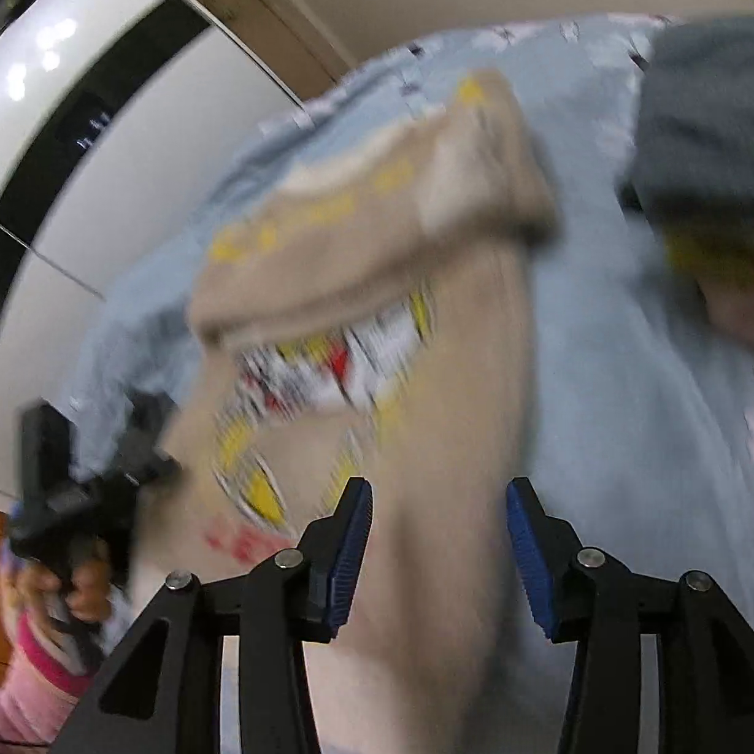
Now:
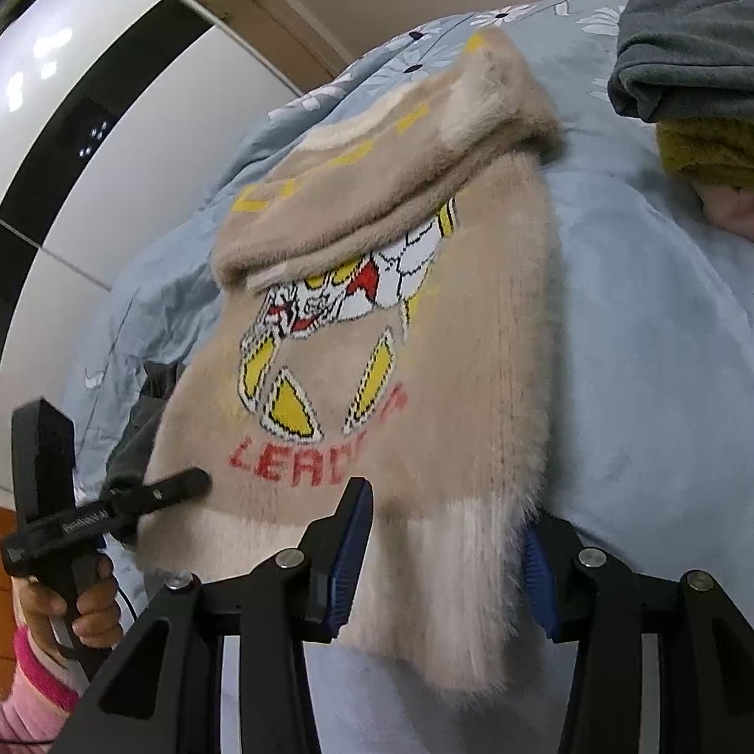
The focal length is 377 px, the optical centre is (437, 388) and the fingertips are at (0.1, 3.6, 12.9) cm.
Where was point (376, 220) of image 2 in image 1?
[349, 294]
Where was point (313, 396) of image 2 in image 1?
[284, 486]
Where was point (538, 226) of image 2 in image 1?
[518, 336]
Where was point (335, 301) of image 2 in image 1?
[306, 381]
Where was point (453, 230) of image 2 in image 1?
[427, 321]
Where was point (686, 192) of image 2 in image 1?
[689, 288]
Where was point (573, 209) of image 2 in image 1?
[556, 323]
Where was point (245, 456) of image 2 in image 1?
[221, 534]
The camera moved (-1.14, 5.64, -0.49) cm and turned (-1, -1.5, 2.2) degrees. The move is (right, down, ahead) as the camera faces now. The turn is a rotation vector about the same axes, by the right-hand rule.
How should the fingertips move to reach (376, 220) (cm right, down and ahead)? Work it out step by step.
In image 1: (349, 294)
Lens distortion: too large to triangulate
Depth by eye ≈ 22.9 cm
Right of the camera ≈ -4.0 cm
Down from the camera ≈ -11.1 cm
Offset = (right, down, depth) - fingertips = (-4.0, -11.1, 22.9) - (0.1, 3.6, 12.9) = (-4.1, -14.7, 10.0) cm
Would the fingertips close on that exact spot? no
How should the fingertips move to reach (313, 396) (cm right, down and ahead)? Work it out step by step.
In image 1: (284, 486)
Lens distortion: too large to triangulate
Depth by eye ≈ 20.7 cm
Right of the camera ≈ -7.1 cm
Down from the camera ≈ 0.5 cm
Offset = (right, down, depth) - fingertips = (-7.1, 0.5, 20.7) - (0.1, 3.6, 12.9) = (-7.2, -3.1, 7.8) cm
Would the fingertips close on that exact spot? no
